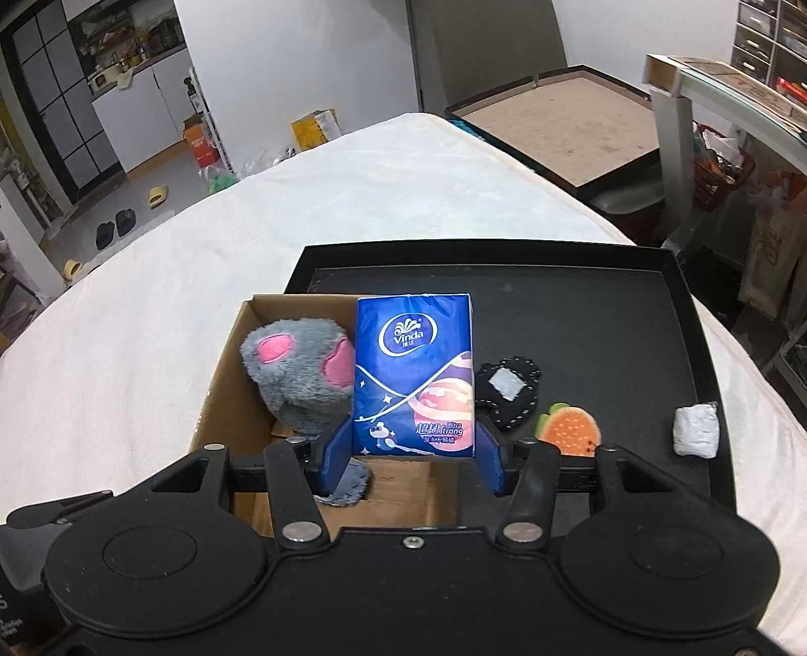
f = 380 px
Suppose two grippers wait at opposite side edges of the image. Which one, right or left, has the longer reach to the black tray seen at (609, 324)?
left
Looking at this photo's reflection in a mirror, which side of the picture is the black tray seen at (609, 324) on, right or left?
left
